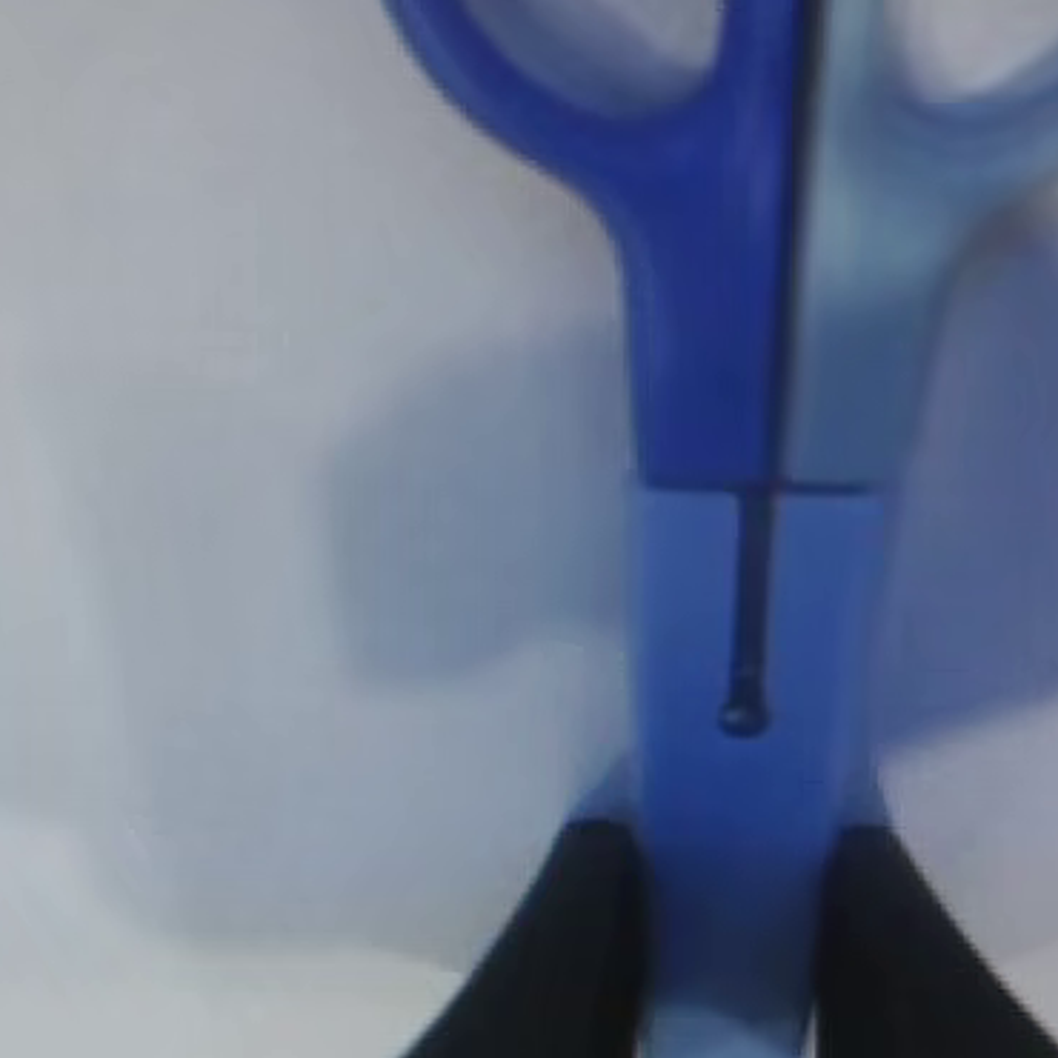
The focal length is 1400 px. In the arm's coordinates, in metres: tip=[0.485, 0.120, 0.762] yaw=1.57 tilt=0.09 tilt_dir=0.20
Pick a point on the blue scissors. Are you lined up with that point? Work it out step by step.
Blue scissors: pixel (756, 293)
Going straight down, the gripper lands at: (730, 929)
Gap right in the picture ~ 0.001 m
Gap up in the picture ~ 0.057 m
Picture right, in the arm's axes = (cos(yaw), sin(yaw)) = (cos(1.57), sin(1.57)) = (0.001, 1.000)
Picture up, in the arm's axes = (-sin(yaw), cos(yaw)) = (-1.000, 0.001)
Move = gap right * picture right + gap up * picture up = 0.001 * (0.001, 1.000) + 0.057 * (-1.000, 0.001) = (-0.057, 0.001) m
New position = tip + move = (0.485, 0.120) + (-0.057, 0.001) = (0.428, 0.121) m
Length of the move = sqrt((-0.057)**2 + 0.001**2) = 0.057 m
Lined up (within 0.02 m)? 0.057 >= 0.02, so no
